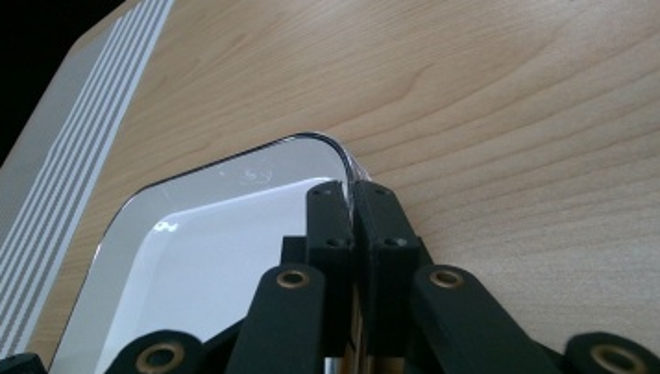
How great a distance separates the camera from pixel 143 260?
0.207 m

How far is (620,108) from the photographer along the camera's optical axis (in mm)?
119

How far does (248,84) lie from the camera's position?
0.815 ft

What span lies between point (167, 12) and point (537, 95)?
0.404m

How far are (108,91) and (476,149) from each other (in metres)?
0.397

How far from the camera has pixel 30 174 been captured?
0.430 metres

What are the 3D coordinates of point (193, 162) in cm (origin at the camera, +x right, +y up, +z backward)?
(-8.4, 1.5, -24.2)

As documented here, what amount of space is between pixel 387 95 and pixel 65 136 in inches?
15.65

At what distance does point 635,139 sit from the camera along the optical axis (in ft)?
0.372

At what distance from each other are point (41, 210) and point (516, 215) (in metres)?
0.398

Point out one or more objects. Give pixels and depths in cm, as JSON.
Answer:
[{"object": "tray", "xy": [200, 256], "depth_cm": 18.6}]

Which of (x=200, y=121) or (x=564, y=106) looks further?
(x=200, y=121)

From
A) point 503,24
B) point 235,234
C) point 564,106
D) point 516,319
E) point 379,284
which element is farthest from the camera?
point 235,234

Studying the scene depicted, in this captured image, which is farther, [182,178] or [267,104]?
[267,104]

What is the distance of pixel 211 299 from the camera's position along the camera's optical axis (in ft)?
0.555

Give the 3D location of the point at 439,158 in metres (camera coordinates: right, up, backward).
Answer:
(0.039, 0.010, -0.146)

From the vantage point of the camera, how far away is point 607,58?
0.129m

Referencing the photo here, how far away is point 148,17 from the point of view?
451 mm
